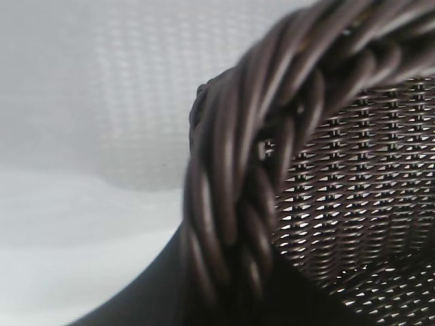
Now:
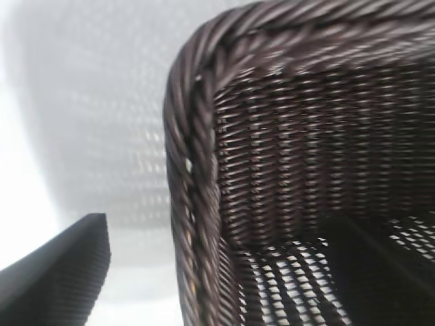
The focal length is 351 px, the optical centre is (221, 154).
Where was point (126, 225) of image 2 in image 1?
[124, 206]
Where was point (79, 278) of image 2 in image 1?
on the gripper
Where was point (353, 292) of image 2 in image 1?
on the gripper
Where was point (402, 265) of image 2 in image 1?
on the gripper
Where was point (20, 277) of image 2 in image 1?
on the gripper
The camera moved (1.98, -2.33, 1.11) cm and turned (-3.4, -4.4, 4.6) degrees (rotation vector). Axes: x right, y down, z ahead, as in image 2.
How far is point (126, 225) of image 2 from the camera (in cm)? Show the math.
Same point in image 1: (124, 206)
Lens distortion: small
Without the rotation = (124, 206) rotated by (3.4, 4.4, -4.6) degrees = (157, 191)
Parallax in y = 191 - 225 = -34 px
Pixels from centre = 191 - 154 = 37 px
Depth = (focal length * move down - pixels from centre * move ahead) / parallax = (351 * (-2.33) - 37 * 1.11) / (-34) = (-817.83 - 41.07) / (-34) = -858.9 / (-34) = 25.3 cm
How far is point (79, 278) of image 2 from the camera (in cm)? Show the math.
Same point in image 1: it moves with the camera, so can't triangulate
Depth ~ 9.4 cm
